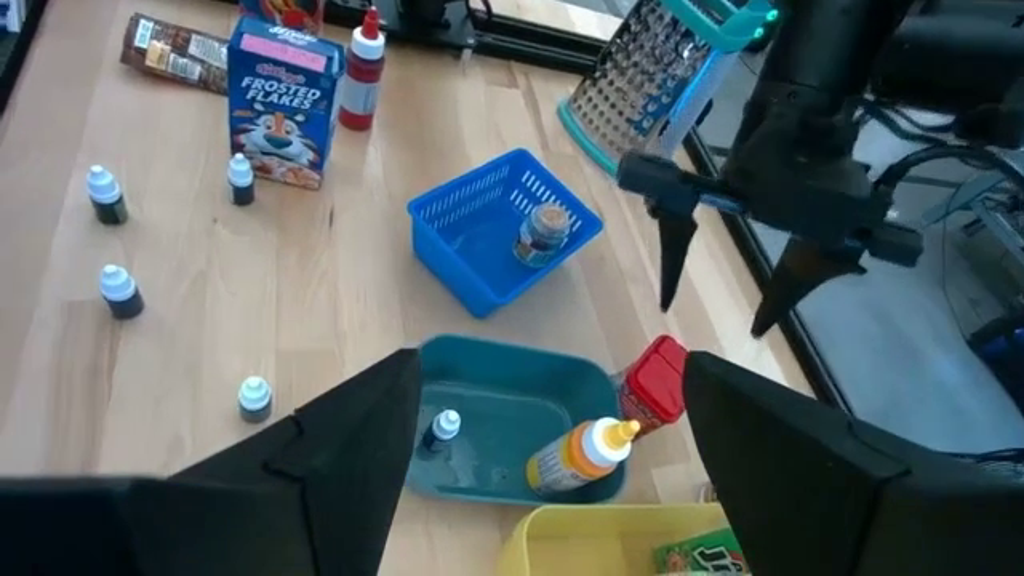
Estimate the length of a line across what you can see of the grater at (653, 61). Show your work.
True span ≈ 13.4 cm
Edge pixels: (615, 32), (710, 105)
Span in pixels = √((710 − 615)² + (105 − 32)²) = 120 px
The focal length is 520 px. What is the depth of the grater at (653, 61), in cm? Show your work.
Depth = focal length × true span ÷ span in pixels = 520 × 13.4 ÷ 120 = 58.1 cm
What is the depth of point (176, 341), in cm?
35.0
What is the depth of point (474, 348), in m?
0.372
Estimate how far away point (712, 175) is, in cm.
68.9
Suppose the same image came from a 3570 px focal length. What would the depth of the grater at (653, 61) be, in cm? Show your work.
Depth = focal length × true span ÷ span in pixels = 3570 × 13.4 ÷ 120 = 398.6 cm
